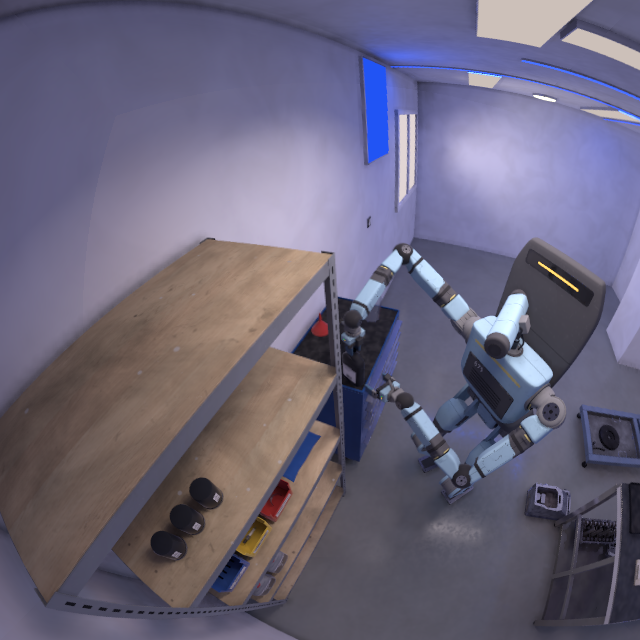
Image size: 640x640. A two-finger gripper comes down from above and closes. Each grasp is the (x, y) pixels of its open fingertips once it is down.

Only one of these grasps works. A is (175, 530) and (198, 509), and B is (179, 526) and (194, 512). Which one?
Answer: A

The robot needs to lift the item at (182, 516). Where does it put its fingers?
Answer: [[179, 533], [194, 505]]

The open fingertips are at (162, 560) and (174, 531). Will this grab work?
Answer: Yes

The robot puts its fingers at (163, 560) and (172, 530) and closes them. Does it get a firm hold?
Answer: Yes

